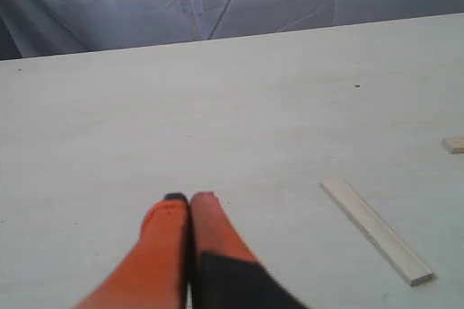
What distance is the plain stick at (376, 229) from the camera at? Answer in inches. approximately 13.5 in
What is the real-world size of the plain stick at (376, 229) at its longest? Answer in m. approximately 0.112 m
